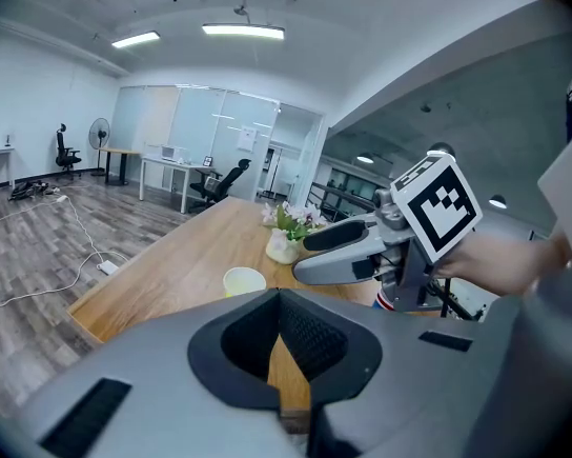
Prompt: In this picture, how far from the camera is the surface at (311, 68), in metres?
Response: 2.307

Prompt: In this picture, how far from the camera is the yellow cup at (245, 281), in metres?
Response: 0.282

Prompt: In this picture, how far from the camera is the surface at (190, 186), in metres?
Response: 2.341

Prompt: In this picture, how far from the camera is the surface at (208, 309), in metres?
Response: 0.073

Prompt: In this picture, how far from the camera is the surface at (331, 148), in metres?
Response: 5.264

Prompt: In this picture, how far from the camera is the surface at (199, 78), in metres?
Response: 2.238

